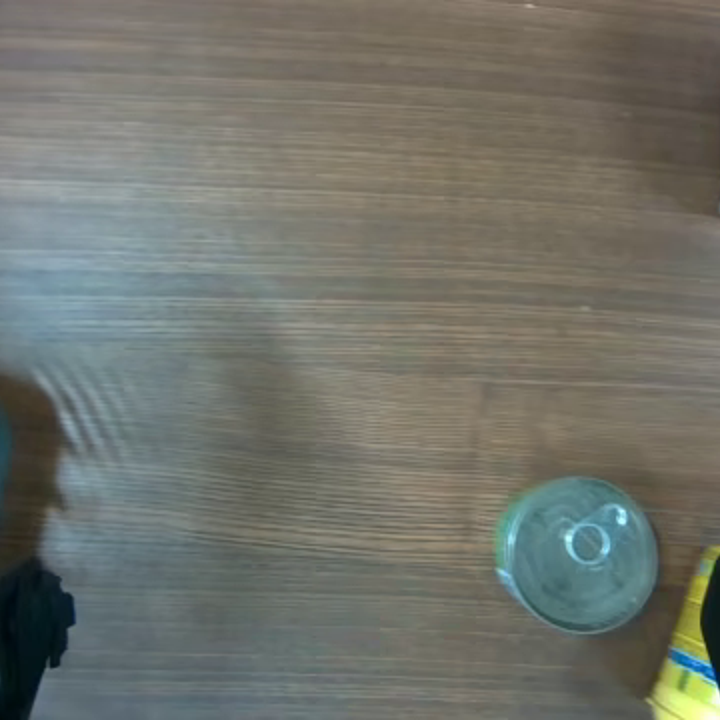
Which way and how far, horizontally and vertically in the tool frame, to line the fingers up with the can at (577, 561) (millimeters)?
In the gripper's frame, pointing the fingers straight at the can at (577, 561) calls for a shift of 98 mm right and 157 mm down.
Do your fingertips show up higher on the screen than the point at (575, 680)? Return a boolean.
True.
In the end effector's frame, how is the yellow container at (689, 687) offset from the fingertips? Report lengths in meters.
Move the gripper 0.15 m right, 0.20 m down and 0.14 m forward.
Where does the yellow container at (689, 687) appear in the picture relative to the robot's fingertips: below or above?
In the picture, the yellow container at (689, 687) is below the robot's fingertips.
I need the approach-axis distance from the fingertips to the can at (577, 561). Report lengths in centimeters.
The can at (577, 561): 17 cm.
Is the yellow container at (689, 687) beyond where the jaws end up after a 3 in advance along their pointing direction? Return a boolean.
True
